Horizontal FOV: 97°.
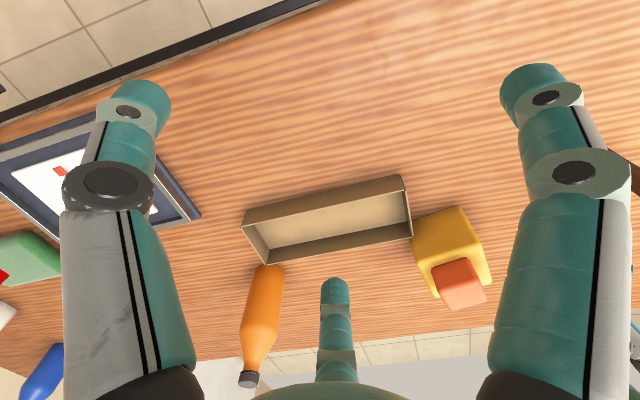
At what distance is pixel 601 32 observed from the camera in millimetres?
335

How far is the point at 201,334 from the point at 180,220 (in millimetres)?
473

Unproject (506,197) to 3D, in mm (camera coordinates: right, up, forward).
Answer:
(318, 4, 487)

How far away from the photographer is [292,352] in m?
2.63

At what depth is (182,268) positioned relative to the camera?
628 millimetres

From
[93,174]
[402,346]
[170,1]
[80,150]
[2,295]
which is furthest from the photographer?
[402,346]

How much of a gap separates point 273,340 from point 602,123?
0.61m

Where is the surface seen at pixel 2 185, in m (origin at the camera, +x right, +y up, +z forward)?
(-0.531, 0.024, 0.478)

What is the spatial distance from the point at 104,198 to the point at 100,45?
1.41 m

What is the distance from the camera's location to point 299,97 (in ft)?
1.28

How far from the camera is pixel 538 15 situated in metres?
0.33

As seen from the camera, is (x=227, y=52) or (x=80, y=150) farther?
(x=80, y=150)

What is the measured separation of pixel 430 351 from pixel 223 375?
71.90 inches

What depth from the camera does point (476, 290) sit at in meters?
0.40

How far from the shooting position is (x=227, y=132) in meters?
0.42

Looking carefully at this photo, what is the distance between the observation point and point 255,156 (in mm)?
450

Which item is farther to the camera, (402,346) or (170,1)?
(402,346)

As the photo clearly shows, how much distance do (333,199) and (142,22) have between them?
3.571 feet

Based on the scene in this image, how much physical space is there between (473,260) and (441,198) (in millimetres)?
112

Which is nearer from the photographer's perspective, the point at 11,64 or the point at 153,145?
the point at 153,145

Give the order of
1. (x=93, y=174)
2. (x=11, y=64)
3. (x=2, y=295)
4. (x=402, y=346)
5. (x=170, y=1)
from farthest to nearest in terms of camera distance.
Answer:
(x=402, y=346)
(x=11, y=64)
(x=170, y=1)
(x=2, y=295)
(x=93, y=174)

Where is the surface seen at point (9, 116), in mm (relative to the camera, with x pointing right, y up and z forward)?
(-1079, 290, 993)

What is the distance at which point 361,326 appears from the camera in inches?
30.03
